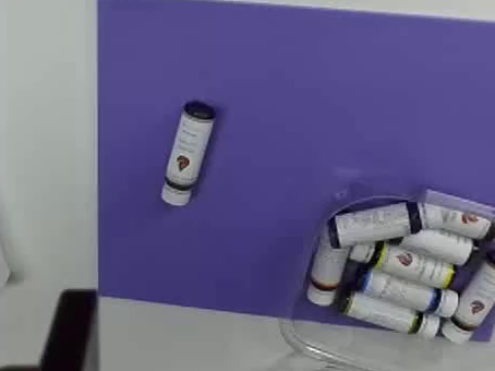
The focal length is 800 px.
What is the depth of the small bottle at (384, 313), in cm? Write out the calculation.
Actual span ≈ 7.9 cm
Edge pixels: (343, 301), (438, 330)
Span in pixels = √((438 - 343)² + (330 - 301)²) = 99 px
Depth = focal length × actual span / span in pixels = 800 × 7.9 / 99 = 63.8 cm
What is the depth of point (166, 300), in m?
0.684
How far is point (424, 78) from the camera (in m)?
0.559
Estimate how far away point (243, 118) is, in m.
0.592
